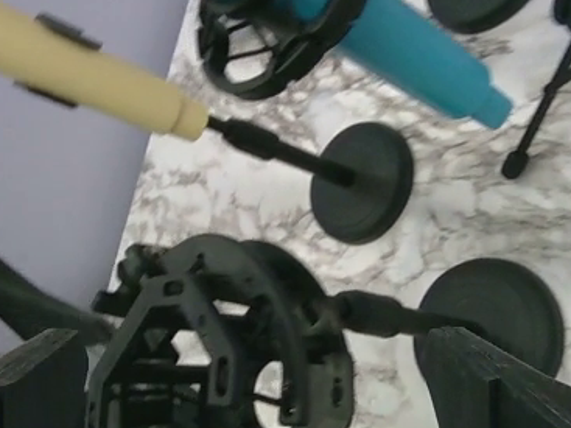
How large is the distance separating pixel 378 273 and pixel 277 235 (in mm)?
142

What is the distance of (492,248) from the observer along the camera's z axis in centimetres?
43.9

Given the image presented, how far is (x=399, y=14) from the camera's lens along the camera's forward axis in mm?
258

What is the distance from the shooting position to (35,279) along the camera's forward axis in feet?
2.82

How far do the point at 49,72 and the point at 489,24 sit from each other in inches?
13.03

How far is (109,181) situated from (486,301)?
0.64 meters

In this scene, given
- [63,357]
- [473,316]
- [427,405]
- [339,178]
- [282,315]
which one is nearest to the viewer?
[63,357]

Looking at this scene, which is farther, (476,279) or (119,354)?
(476,279)

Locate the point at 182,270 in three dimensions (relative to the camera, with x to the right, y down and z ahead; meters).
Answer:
(-0.036, 0.020, 0.215)

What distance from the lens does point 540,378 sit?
0.10m

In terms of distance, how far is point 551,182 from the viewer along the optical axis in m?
0.42

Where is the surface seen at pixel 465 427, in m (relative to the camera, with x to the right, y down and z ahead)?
(0.035, 0.042, 0.117)

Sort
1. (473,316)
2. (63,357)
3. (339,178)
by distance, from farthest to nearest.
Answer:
1. (339,178)
2. (473,316)
3. (63,357)

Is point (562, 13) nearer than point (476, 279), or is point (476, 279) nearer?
point (562, 13)

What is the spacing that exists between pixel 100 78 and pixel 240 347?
0.21 m

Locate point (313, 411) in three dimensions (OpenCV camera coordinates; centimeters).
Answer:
(0.9, 6.2, 18.8)

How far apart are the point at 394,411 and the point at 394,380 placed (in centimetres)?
2.4

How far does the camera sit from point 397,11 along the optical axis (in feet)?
0.84

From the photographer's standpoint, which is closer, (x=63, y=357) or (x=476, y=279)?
(x=63, y=357)

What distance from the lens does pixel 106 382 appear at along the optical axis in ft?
0.69

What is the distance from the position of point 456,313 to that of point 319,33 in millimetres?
281

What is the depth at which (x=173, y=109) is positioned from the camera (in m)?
0.36

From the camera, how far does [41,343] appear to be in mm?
124
